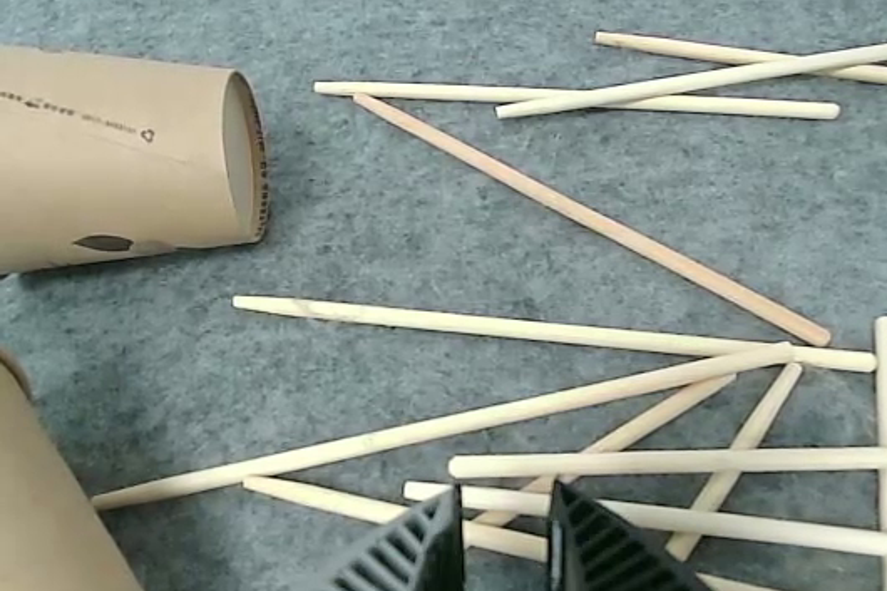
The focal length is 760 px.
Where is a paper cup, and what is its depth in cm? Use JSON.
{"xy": [131, 154], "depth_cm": 20.5}
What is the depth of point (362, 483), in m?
0.201
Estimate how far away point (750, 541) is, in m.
0.183
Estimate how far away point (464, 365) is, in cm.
21.6
